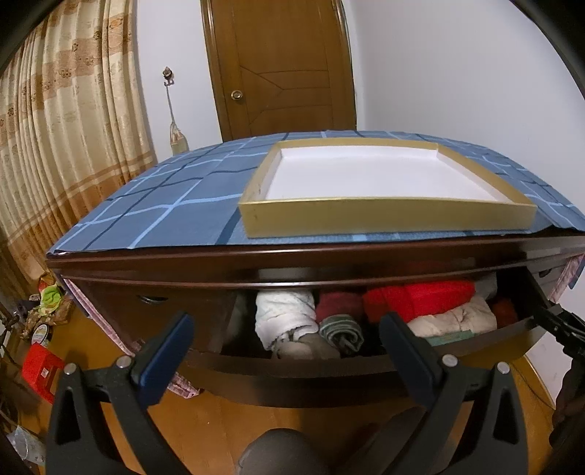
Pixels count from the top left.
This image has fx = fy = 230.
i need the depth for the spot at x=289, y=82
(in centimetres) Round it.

109 centimetres

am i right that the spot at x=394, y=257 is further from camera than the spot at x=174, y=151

nope

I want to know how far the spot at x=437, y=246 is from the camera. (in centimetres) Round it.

15 centimetres

